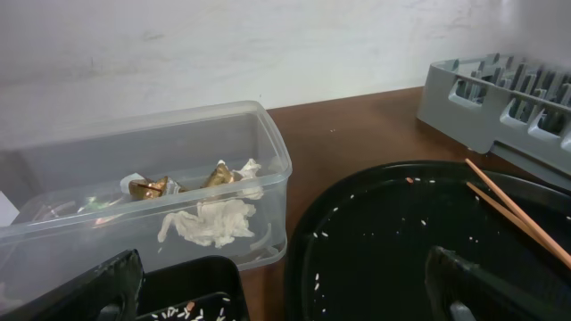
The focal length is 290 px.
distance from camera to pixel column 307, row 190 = 398mm
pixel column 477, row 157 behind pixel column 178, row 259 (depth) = 177mm
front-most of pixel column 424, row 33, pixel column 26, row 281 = Pixel column 26, row 281
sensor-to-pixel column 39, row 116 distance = 525mm
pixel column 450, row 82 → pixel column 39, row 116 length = 730mm
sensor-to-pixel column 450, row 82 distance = 483mm
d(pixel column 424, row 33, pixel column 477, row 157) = 348mm
